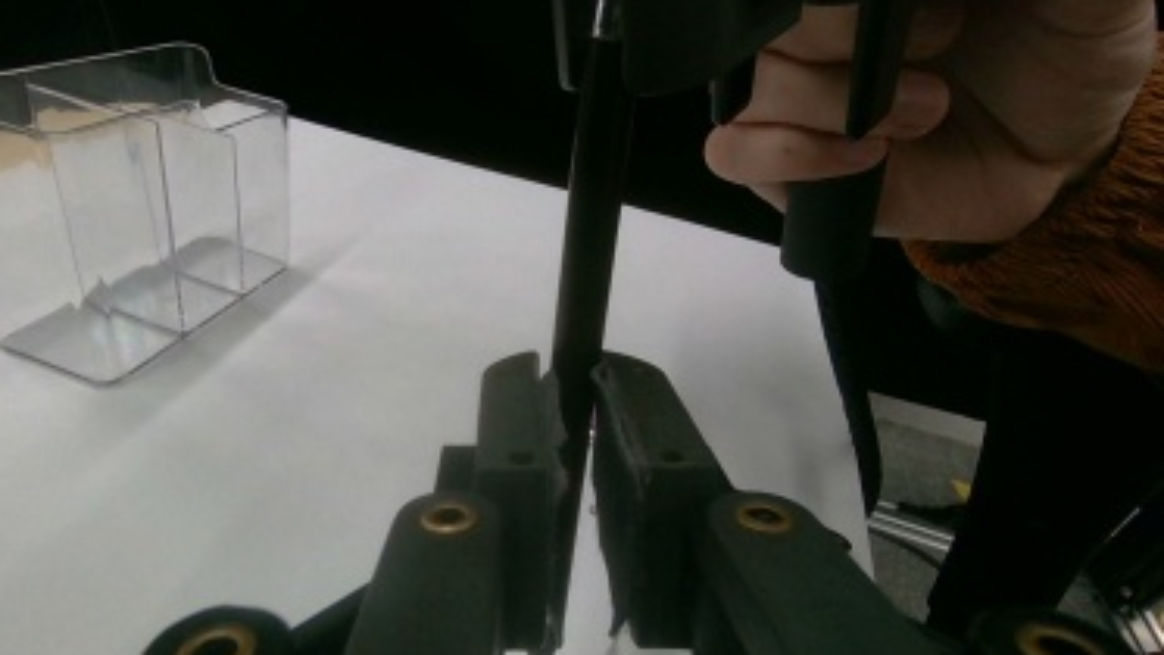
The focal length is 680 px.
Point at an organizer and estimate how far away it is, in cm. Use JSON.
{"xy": [110, 160], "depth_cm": 22.9}
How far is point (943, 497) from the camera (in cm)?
144.5
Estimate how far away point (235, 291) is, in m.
0.322
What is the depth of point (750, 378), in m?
0.351
